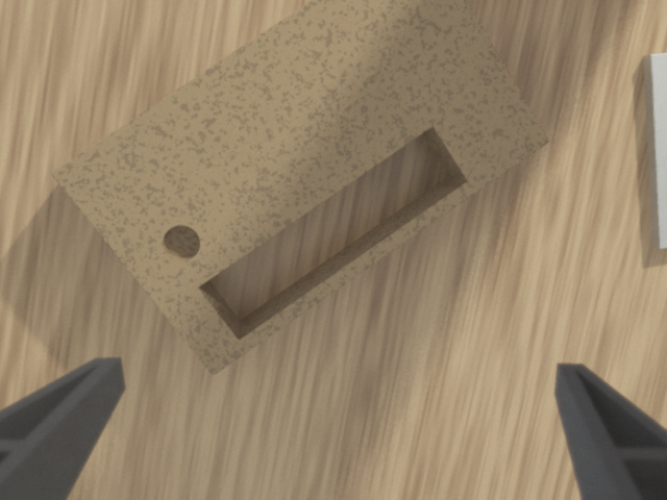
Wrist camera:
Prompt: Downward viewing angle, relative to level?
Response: 78 deg

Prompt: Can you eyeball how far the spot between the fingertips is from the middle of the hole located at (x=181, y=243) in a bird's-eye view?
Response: 4.7 centimetres

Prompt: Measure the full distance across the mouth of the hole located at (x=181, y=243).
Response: 1.6 centimetres

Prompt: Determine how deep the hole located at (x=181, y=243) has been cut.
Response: 0.8 centimetres

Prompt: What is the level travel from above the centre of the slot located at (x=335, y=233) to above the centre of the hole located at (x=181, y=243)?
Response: 6.8 centimetres

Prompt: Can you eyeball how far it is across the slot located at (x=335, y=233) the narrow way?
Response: 3.1 centimetres

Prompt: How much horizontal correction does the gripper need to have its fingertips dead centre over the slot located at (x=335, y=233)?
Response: 2.9 centimetres

